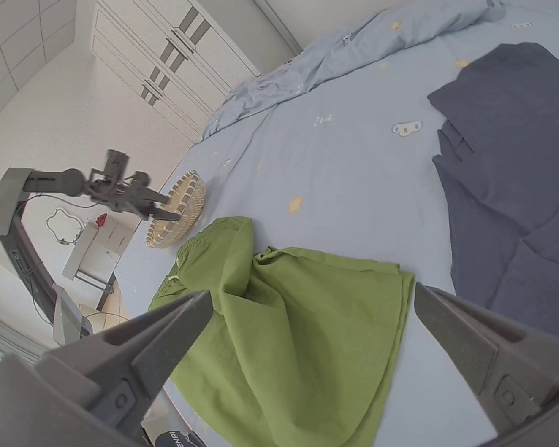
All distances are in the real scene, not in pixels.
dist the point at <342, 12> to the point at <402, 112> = 1422 millimeters
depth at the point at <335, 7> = 1004 millimeters
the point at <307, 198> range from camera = 376 millimeters
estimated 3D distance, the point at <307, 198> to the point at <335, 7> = 1566 millimeters
